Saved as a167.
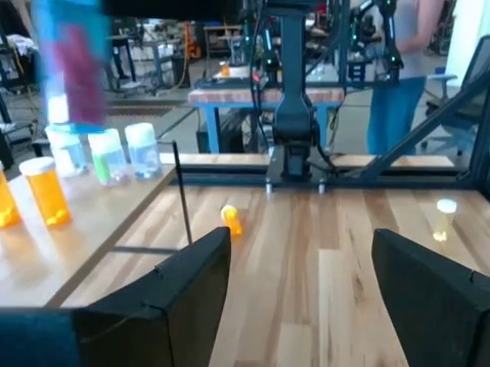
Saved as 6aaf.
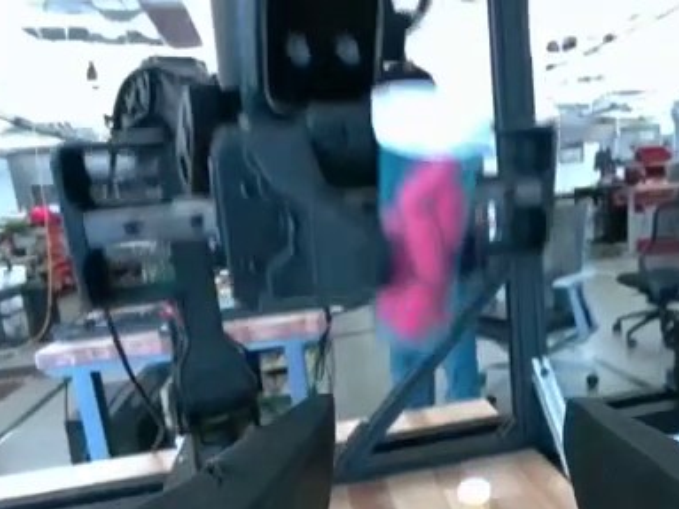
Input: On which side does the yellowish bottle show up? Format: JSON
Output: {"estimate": "right"}
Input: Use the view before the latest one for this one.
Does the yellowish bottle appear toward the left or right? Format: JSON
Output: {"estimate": "left"}
